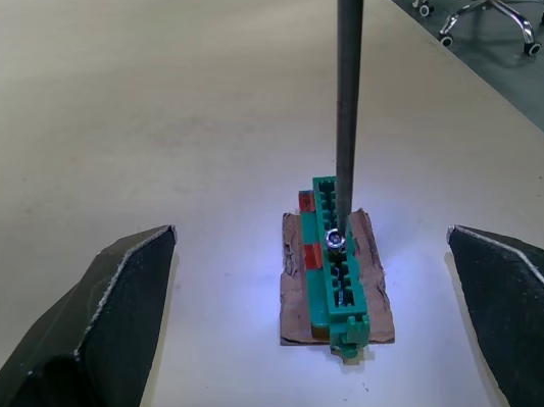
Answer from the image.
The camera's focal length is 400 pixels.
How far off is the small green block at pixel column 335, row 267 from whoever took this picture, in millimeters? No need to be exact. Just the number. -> 99
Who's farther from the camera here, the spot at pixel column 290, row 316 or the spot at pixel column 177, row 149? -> spot at pixel column 177, row 149
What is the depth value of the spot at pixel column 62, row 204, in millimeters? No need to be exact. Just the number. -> 138
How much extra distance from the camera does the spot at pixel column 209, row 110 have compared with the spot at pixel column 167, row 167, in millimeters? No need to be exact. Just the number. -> 23
